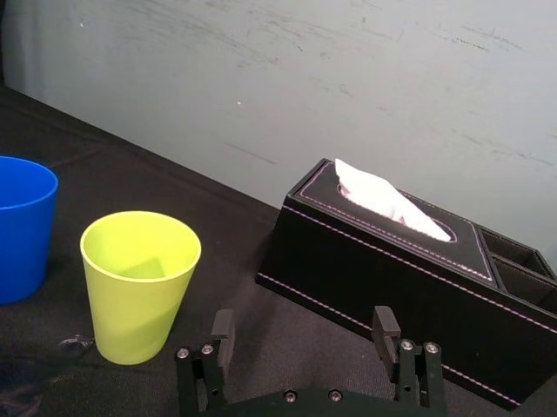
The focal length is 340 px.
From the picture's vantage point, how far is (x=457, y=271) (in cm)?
25.0

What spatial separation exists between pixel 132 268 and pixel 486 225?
61.7 centimetres

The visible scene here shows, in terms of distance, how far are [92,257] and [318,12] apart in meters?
0.559

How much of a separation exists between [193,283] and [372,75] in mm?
477

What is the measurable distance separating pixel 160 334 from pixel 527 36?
62.0 centimetres

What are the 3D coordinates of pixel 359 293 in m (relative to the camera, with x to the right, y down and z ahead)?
(0.064, 0.066, 0.284)

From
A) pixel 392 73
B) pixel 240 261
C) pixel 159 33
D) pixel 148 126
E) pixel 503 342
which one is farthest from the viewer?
pixel 148 126

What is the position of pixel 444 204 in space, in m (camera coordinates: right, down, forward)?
(0.300, -0.017, 0.629)

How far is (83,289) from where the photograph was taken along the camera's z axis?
0.253 m

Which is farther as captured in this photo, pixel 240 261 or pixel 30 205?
pixel 240 261

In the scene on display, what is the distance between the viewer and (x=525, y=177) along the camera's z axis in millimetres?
568

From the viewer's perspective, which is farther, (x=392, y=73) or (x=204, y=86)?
(x=204, y=86)

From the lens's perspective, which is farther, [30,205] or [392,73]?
[392,73]

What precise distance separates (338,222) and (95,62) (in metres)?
0.764

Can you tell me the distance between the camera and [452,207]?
0.626 meters

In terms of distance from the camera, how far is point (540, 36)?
49.4cm

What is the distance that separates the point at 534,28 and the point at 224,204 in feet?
1.677

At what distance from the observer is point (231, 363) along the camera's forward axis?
240mm

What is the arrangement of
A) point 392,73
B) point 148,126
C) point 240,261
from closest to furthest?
point 240,261, point 392,73, point 148,126

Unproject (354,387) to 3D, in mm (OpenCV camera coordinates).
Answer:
(54, 129, 254)

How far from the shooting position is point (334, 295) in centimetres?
29.3

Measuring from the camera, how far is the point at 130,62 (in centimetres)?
73.3

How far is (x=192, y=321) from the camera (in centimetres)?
26.0
